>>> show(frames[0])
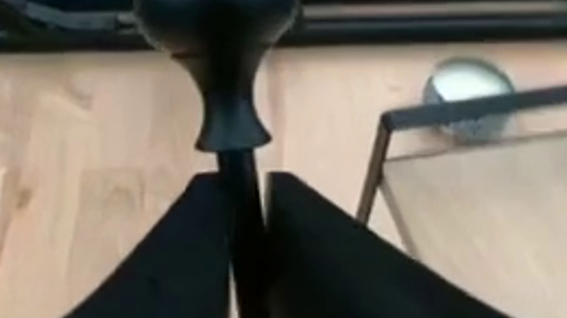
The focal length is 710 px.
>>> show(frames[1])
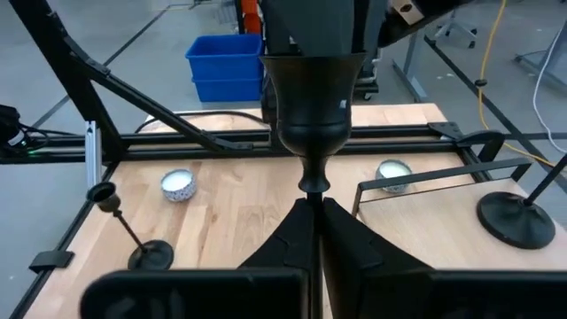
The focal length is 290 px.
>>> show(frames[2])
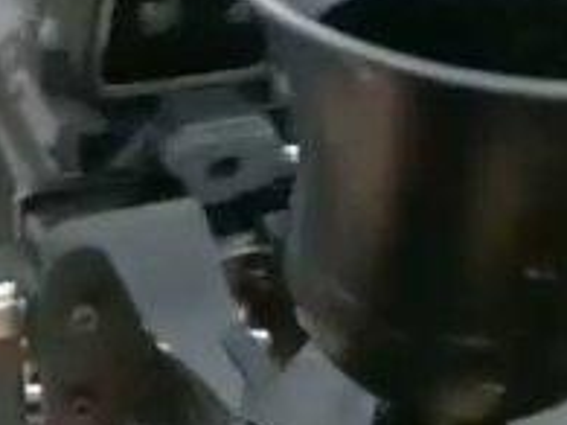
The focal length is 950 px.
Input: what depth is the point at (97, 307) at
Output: Approx. 17.0 centimetres.
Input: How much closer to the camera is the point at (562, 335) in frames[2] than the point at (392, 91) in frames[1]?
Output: 231.0 centimetres.
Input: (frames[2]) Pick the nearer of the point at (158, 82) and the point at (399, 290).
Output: The point at (399, 290).
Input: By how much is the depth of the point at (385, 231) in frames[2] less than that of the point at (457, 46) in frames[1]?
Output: 291.1 centimetres.
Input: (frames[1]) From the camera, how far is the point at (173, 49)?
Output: Approx. 315.1 centimetres.
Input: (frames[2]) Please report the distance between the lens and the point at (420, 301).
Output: Approx. 6.5 centimetres.
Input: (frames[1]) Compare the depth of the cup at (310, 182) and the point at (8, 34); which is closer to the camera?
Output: The cup at (310, 182).
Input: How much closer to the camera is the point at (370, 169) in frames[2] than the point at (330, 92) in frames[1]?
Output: 3.0 centimetres.
